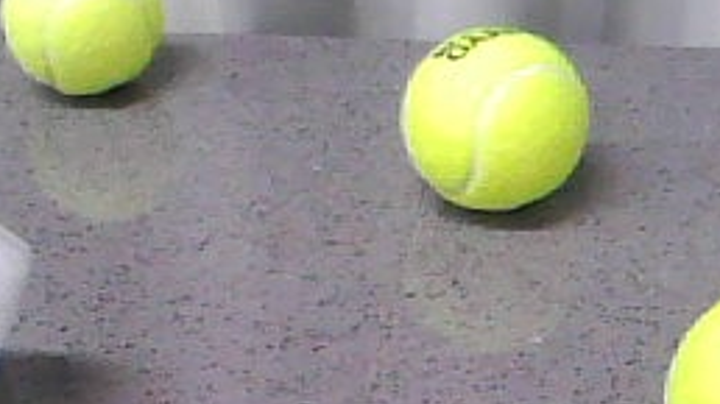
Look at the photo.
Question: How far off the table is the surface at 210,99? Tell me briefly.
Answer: Its height is 0.0 inches.

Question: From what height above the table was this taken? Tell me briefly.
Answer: It's 10.5 inches up.

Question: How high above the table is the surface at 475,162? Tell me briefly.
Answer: It's 1.3 inches up.

